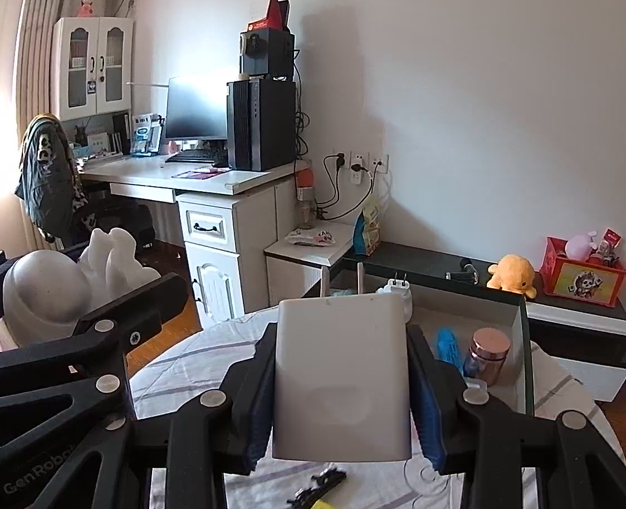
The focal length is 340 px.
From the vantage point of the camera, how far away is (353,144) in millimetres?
1462

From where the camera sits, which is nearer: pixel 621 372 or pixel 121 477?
pixel 121 477

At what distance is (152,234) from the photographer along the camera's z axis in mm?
1828

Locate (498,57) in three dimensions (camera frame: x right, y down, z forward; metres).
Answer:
(0.714, -0.780, 1.044)

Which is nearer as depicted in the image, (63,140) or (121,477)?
(121,477)

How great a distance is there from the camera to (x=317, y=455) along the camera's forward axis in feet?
0.266

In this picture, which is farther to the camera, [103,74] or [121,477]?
[103,74]

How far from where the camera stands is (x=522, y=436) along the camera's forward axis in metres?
0.060

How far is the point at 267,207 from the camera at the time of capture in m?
1.356

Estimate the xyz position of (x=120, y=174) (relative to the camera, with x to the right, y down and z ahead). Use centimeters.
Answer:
(-98.0, -39.4, 150.3)

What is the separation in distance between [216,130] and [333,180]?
0.635 metres

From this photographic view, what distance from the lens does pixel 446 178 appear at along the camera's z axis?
52.13 inches

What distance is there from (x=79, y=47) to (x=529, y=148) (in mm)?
2630

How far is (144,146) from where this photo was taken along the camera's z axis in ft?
6.634

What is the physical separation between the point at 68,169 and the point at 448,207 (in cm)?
182.2

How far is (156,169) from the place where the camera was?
1.544 meters

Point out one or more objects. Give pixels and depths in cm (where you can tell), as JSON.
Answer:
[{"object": "white plug adapter", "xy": [398, 289]}, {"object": "low black cabinet", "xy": [425, 258], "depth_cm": 137.4}, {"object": "grey open box", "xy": [521, 357], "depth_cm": 33.4}, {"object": "copper-lidded jar", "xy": [487, 357], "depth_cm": 32.5}, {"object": "white flat charger", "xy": [341, 378], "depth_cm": 8.8}, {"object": "red box", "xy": [584, 275], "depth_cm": 98.2}]

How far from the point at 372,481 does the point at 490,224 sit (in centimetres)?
129.8
